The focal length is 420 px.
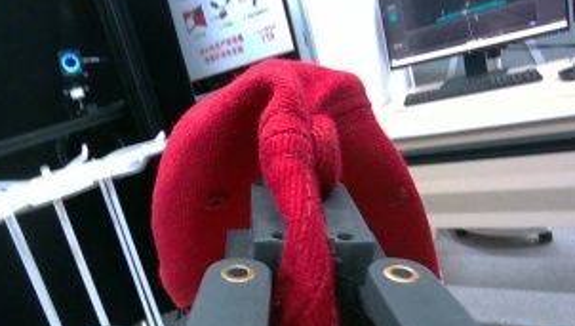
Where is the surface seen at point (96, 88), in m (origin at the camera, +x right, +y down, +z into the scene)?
(-0.662, -0.257, 1.395)

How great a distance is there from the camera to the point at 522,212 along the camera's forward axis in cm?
134.6

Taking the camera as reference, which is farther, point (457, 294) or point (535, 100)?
point (457, 294)

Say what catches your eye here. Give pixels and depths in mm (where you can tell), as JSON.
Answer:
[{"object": "keyboard", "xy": [475, 86], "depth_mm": 1563}, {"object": "red cap", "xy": [303, 182]}]

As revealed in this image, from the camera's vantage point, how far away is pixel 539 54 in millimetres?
1656

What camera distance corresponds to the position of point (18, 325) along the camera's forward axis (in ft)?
3.801

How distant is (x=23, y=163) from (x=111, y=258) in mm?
451

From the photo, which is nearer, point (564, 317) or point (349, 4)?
point (564, 317)

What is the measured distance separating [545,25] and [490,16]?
17.6cm

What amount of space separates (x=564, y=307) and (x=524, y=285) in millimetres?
160

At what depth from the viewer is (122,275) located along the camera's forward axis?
4.820ft

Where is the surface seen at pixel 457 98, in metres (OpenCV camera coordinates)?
(0.608, -0.231, 1.541)

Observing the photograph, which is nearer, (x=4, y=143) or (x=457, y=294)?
(x=4, y=143)

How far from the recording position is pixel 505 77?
61.16 inches

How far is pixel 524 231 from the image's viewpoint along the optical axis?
178.8 centimetres

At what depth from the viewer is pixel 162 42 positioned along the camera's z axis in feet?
5.140

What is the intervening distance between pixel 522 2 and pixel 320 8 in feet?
2.261

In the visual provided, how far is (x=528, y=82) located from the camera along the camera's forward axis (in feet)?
4.745
